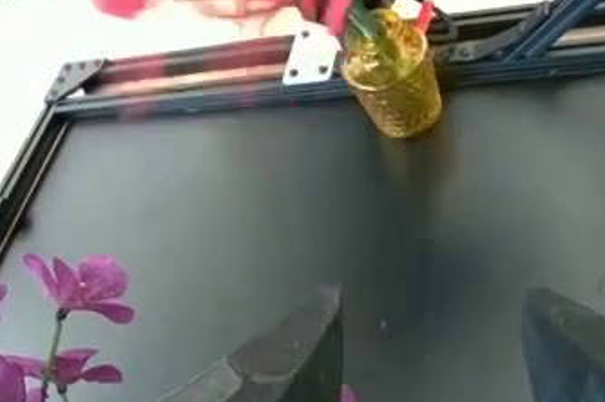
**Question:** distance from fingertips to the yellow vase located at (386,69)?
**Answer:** Roughly 15 in

